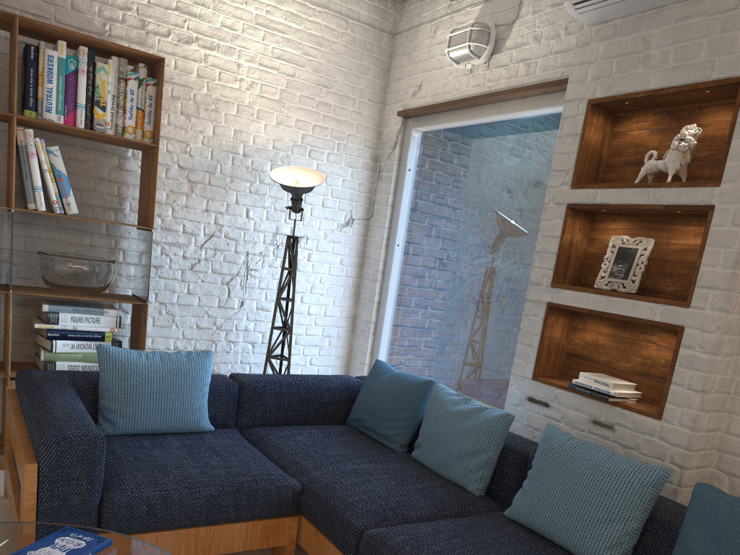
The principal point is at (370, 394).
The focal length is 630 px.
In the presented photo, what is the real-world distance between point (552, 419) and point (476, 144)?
1.81 meters

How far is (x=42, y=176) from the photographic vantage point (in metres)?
3.22

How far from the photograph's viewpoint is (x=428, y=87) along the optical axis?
3.95m

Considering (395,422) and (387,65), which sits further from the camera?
(387,65)

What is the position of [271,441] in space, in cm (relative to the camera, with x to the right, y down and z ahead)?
(-48, 23, 309)

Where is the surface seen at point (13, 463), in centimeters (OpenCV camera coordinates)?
(-158, 30, 279)

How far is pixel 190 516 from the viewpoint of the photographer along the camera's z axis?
2.39 metres

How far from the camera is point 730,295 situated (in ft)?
7.32

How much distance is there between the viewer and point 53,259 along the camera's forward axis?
10.6ft

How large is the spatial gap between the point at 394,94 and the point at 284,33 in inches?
32.0

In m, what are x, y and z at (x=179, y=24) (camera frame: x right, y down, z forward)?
(-1.08, -2.09, 3.57)

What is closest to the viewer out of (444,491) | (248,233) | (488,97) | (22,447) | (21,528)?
(21,528)

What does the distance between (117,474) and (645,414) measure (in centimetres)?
207

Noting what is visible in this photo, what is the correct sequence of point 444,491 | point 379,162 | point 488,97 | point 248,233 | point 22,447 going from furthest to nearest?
1. point 379,162
2. point 248,233
3. point 488,97
4. point 444,491
5. point 22,447

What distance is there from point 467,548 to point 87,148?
298 cm

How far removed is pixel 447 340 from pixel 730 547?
2.33 meters

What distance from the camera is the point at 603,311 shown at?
2668mm

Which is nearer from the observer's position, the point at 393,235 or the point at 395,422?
the point at 395,422

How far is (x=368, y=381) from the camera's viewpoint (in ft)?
11.4

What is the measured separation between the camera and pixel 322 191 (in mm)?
4283

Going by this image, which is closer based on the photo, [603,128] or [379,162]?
[603,128]

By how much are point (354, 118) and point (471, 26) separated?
1.11m

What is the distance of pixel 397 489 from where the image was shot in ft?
8.62
